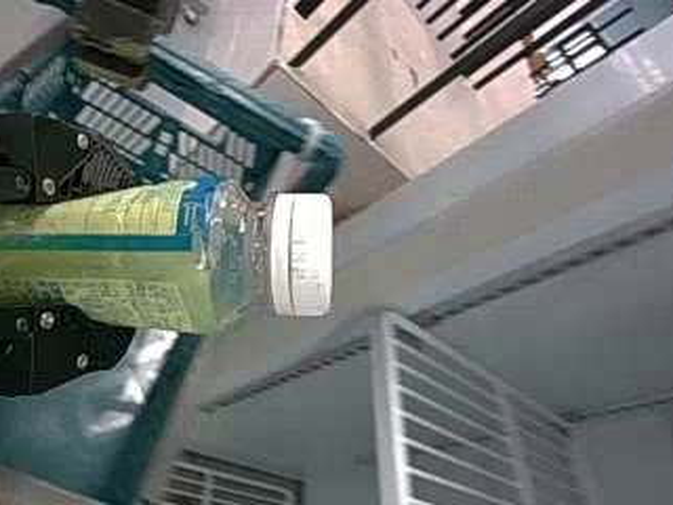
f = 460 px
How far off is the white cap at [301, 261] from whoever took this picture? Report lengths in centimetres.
From where the picture was taken, the white cap at [301, 261] is about 14.1 centimetres away.
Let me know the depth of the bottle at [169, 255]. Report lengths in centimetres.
From the viewpoint of this photo, the bottle at [169, 255] is 13.5 centimetres away.
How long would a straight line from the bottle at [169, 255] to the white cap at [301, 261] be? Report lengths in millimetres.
Straight-line distance, the bottle at [169, 255] to the white cap at [301, 261]: 40 millimetres.
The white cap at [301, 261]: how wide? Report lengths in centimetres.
A grasp on the white cap at [301, 261] requires a jaw opening of about 1.9 centimetres.
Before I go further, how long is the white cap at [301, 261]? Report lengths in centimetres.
The actual length of the white cap at [301, 261] is close to 3.9 centimetres.
